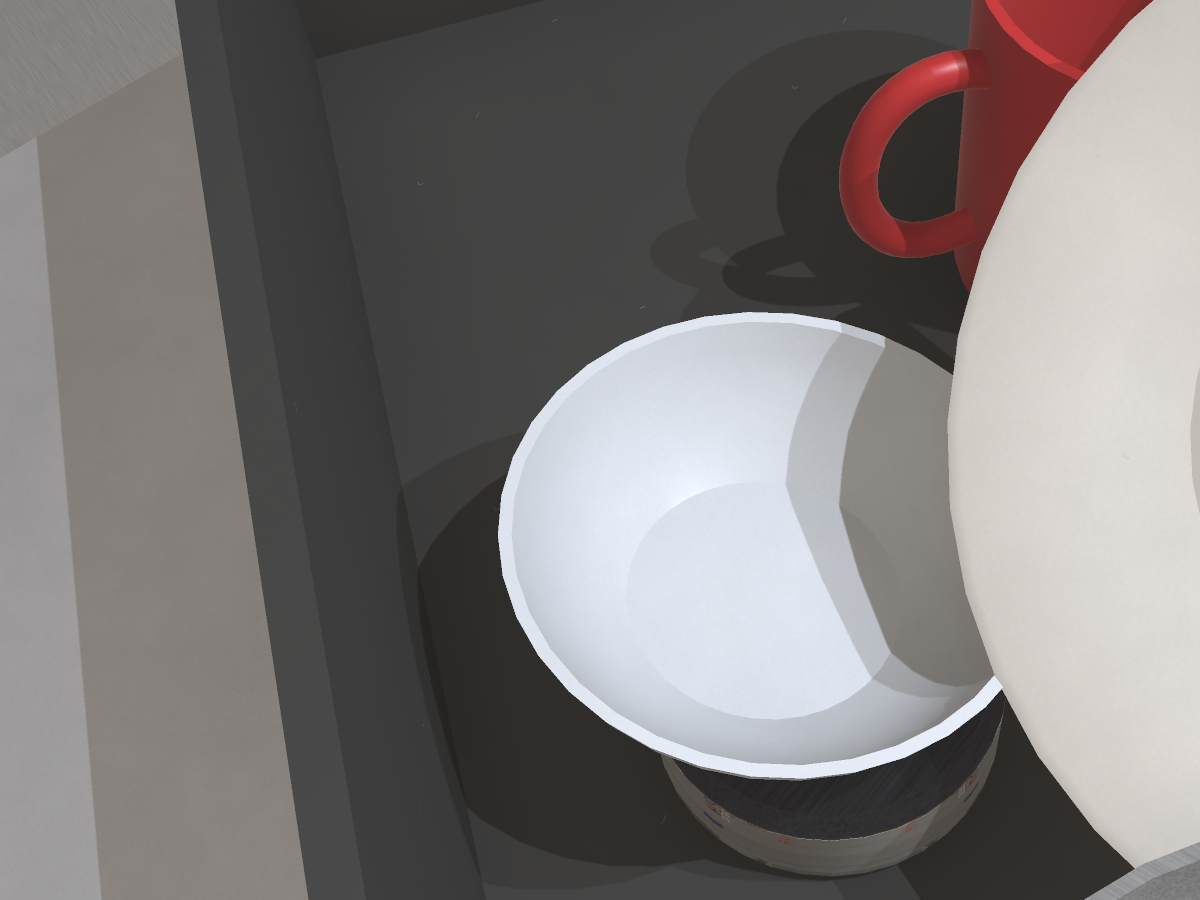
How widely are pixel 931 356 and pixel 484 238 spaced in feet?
0.46

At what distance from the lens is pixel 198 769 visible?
1.546ft

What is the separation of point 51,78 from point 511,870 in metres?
1.64

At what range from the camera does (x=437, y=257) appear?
0.55 metres

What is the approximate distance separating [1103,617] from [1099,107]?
106 mm

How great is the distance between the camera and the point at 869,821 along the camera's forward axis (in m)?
0.41

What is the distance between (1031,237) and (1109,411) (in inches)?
1.59

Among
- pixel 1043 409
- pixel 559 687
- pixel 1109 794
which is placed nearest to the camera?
pixel 1109 794

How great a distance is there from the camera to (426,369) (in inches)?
20.66

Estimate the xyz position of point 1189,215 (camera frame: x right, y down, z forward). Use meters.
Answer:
(0.122, -0.049, 0.376)

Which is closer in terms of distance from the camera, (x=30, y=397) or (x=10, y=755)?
(x=10, y=755)

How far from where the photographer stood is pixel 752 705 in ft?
1.35

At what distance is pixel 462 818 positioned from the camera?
436 mm

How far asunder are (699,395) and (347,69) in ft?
0.70

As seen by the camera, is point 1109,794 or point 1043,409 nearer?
point 1109,794

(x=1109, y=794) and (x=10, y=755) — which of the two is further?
(x=10, y=755)

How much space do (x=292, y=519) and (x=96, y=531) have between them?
0.738 ft

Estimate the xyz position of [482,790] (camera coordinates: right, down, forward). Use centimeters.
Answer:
(-3.0, 8.6, 45.6)

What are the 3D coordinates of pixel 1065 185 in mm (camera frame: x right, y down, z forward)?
(98, -56, 383)

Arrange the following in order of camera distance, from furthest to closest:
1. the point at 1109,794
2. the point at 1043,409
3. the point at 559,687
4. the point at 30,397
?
the point at 30,397, the point at 559,687, the point at 1043,409, the point at 1109,794

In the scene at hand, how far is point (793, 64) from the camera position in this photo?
22.40 inches

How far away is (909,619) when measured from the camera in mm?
422

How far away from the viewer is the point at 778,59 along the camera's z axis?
571mm
